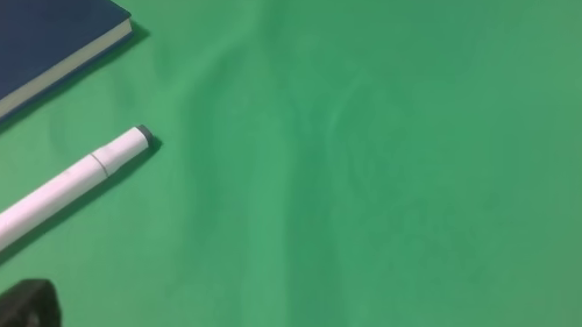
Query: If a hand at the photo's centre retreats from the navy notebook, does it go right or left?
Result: Right.
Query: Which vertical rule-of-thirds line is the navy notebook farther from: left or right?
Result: Right.
